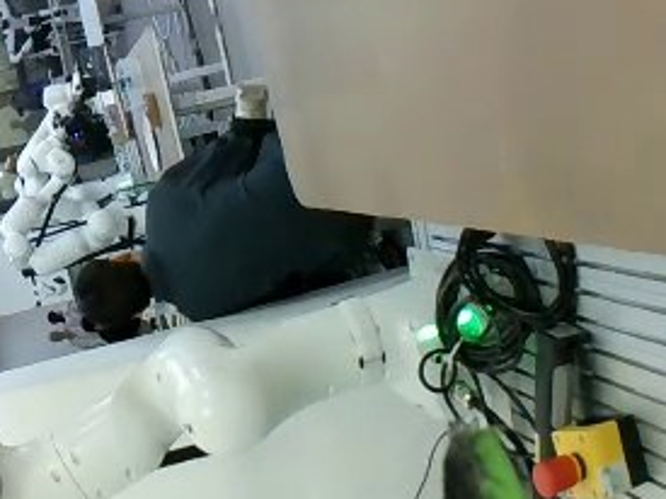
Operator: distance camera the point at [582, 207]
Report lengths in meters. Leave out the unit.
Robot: 0.593
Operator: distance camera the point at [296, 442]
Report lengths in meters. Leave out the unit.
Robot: 1.912
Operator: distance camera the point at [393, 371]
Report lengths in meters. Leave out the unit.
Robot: 1.067
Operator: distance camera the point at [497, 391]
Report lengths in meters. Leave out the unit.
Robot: 1.040
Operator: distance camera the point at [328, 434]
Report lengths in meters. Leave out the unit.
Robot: 1.931
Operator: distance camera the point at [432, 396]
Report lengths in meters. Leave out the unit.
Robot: 1.067
